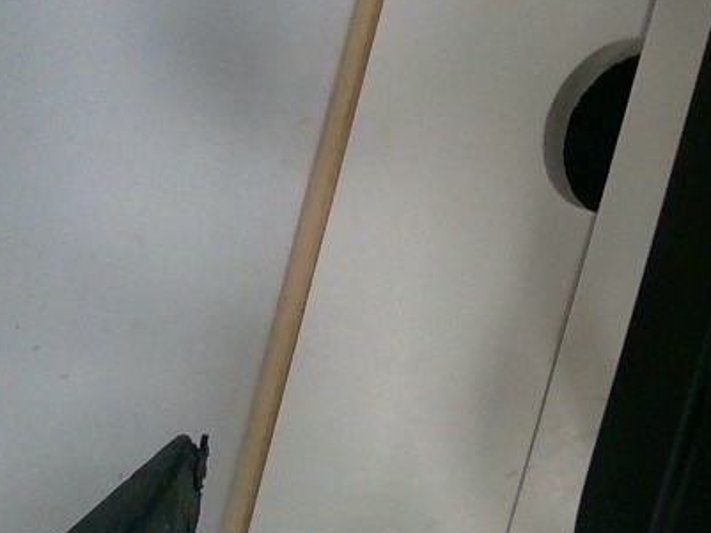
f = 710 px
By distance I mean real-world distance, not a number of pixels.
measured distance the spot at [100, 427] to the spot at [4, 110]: 3.8 inches
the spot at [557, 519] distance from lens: 5.6 inches
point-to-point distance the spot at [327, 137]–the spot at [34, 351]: 4.5 inches
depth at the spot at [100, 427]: 8.7 inches
